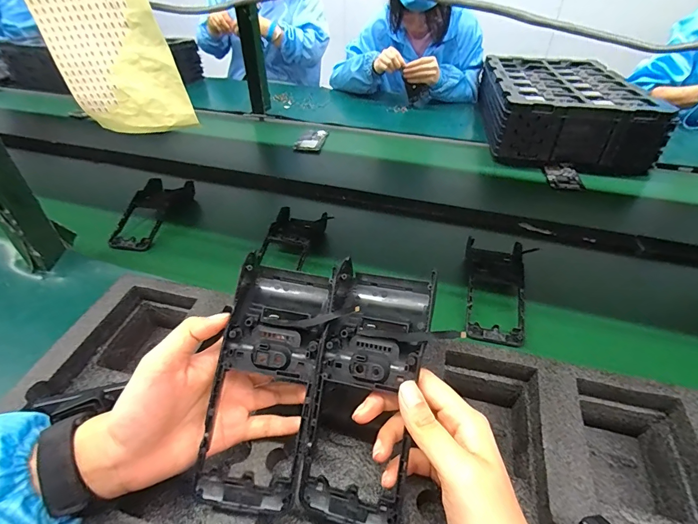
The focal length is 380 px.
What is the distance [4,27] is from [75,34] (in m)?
2.025

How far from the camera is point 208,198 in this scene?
75.9 cm

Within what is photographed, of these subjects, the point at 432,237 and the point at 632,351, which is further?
the point at 432,237

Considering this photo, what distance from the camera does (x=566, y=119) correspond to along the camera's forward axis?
0.779 m

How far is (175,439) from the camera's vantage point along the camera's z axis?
0.866 ft

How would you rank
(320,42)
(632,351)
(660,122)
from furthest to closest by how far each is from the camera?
1. (320,42)
2. (660,122)
3. (632,351)

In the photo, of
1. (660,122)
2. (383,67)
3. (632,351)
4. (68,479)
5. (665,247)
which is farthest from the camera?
(383,67)

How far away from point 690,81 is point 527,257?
0.872 metres

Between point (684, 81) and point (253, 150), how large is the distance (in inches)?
45.48

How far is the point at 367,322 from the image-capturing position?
0.281 m

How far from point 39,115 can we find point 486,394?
144.5 centimetres

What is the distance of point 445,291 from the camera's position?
53.8cm

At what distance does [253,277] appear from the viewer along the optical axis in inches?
12.90

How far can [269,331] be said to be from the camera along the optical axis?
0.943 ft

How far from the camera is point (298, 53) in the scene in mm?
1381

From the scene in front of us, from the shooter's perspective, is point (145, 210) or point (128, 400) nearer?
point (128, 400)

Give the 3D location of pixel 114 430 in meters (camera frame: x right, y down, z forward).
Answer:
(-0.150, 0.107, 0.240)

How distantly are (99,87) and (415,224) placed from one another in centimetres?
50.0

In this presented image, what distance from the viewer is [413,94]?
3.689 ft

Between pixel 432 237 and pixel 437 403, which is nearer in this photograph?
pixel 437 403

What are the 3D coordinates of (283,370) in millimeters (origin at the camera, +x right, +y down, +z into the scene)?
(-48, 79, 276)

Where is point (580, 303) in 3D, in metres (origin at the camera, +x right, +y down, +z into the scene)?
(0.387, 0.070, 0.629)

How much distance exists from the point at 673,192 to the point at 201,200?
969 millimetres
